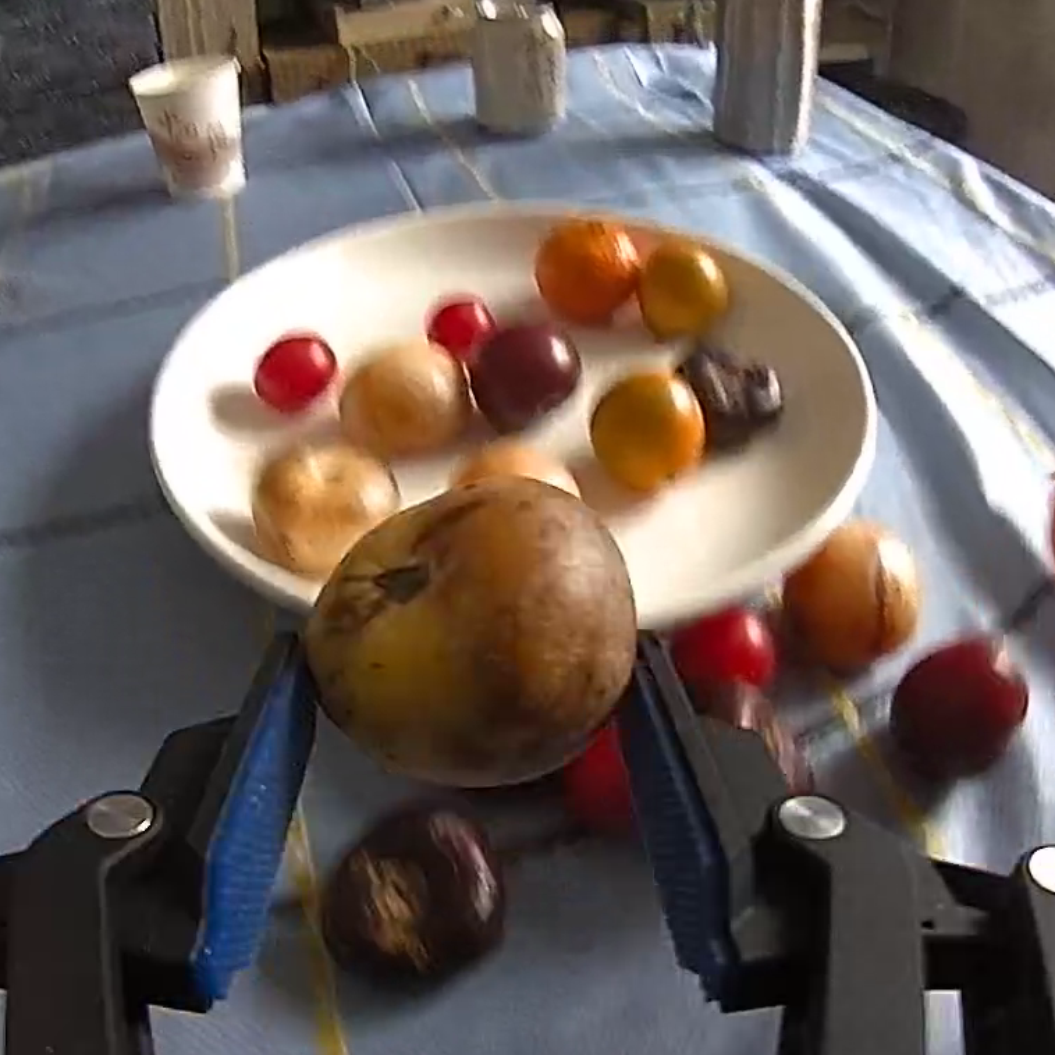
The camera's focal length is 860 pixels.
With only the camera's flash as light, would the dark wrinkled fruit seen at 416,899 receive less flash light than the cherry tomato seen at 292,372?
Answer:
no
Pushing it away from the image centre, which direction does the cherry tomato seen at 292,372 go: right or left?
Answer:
left
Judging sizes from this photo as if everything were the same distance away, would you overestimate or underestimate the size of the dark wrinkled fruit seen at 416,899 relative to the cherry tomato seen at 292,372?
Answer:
overestimate
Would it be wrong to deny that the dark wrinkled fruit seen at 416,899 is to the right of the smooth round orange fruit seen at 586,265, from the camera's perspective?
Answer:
no
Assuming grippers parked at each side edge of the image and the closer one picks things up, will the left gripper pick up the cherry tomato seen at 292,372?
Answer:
yes
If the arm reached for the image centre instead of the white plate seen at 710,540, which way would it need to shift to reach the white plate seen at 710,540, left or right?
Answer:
right
